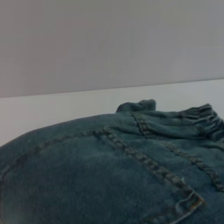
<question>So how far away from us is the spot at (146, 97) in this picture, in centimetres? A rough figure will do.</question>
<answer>~51 cm.</answer>
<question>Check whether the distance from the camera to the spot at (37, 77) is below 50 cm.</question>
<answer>Yes.</answer>
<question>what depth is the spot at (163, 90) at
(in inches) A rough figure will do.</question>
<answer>~22 in.</answer>
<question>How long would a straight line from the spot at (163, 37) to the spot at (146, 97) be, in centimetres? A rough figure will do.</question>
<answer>~11 cm.</answer>
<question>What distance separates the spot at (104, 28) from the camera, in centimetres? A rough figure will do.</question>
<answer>~45 cm.</answer>
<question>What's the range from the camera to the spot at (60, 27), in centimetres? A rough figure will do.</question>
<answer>~41 cm.</answer>
